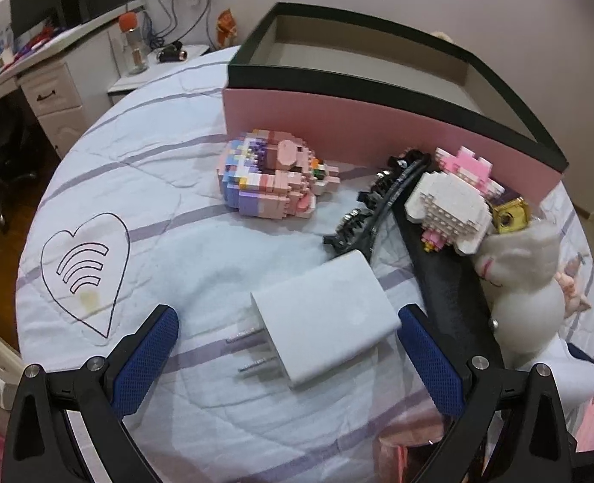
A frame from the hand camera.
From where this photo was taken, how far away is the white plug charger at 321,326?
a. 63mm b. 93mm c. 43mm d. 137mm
b
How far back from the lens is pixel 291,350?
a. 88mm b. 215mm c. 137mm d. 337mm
a
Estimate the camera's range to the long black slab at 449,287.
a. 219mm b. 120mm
b
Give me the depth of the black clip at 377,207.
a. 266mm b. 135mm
b
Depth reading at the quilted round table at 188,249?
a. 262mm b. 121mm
b
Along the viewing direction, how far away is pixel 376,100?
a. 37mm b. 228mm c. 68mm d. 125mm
d
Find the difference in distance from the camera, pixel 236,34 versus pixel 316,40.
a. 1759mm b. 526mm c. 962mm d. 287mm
b
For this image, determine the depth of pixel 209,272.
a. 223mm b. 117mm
b
